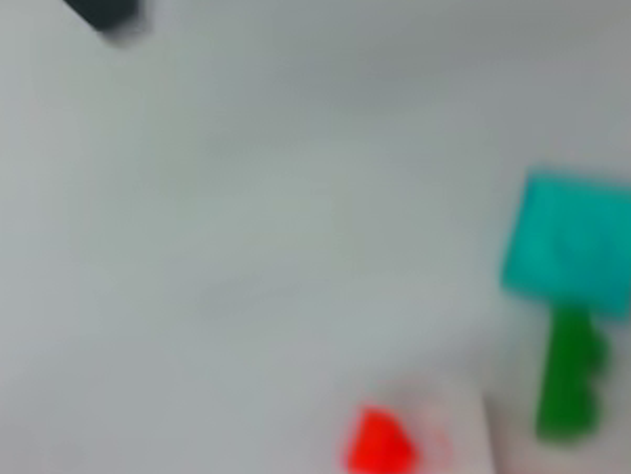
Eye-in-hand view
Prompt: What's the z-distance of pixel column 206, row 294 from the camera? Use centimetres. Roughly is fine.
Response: It's roughly 34 cm from the lens.

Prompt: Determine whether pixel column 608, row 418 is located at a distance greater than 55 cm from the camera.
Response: no

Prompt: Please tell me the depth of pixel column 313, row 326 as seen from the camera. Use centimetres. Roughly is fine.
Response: Depth: 33 cm.

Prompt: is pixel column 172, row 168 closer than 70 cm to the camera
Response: yes

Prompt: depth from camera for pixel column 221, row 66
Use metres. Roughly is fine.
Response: Approximately 0.37 m.

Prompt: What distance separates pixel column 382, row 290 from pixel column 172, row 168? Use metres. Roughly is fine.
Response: It comes to 0.07 m.

